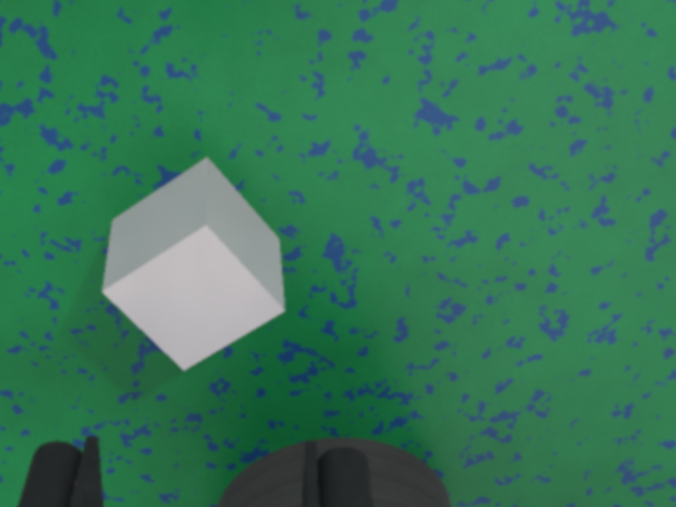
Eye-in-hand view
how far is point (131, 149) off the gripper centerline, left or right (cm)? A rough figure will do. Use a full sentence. With respect to the gripper tips, the lateral displacement of point (131, 149) is 2 centimeters left.
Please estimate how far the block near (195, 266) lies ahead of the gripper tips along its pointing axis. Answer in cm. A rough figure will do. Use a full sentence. The approach depth from the fingertips to the block near (195, 266) is about 7 centimeters.
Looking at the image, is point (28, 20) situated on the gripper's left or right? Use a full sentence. Relative to the gripper, point (28, 20) is on the left.
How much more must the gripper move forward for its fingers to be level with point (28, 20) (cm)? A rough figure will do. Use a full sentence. The forward offset of point (28, 20) from the gripper's fingertips along the gripper's axis is 9 centimeters.
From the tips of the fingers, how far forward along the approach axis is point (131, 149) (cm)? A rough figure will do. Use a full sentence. In the gripper's forward direction, the gap from the tips to point (131, 149) measures 9 centimeters.
